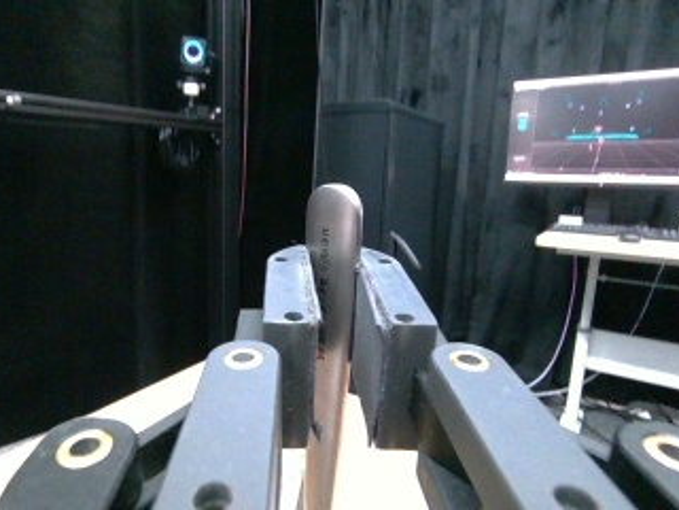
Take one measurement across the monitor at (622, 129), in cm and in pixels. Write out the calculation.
Actual span ≈ 35.4 cm
Endpoints: (622, 73), (622, 185)
Span in pixels = 185 − 73 = 112 px
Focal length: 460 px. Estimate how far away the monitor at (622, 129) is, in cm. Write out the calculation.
Depth = focal length × actual span ÷ span in pixels = 460 × 35.4 ÷ 112 = 145.4 cm
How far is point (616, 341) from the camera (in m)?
1.556
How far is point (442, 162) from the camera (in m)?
2.034
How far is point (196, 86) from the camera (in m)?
1.406
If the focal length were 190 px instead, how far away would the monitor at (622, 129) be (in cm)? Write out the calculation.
Depth = focal length × actual span ÷ span in pixels = 190 × 35.4 ÷ 112 = 60.1 cm
